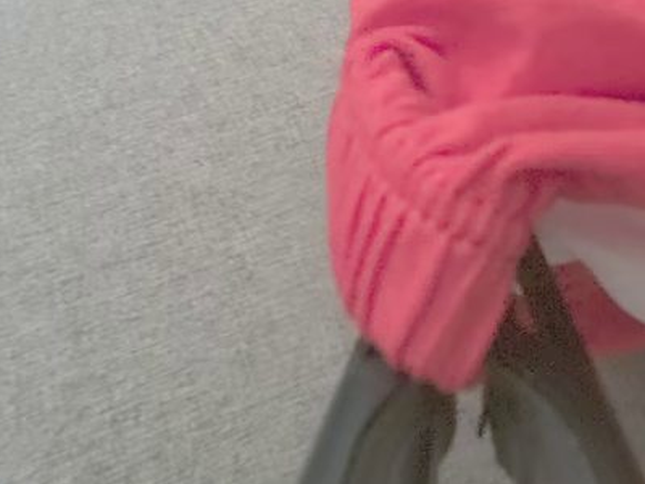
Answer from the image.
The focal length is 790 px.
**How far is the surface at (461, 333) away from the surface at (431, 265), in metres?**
0.007 metres.

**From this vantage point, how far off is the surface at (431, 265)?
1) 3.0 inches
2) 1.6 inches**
1) 3.0 inches

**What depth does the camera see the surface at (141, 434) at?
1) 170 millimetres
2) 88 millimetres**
1) 170 millimetres

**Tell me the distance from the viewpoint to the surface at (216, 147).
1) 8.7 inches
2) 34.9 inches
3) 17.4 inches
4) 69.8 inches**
1) 8.7 inches

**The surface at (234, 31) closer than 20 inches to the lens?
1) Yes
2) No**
1) Yes

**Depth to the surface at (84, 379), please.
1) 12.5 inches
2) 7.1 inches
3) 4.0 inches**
2) 7.1 inches

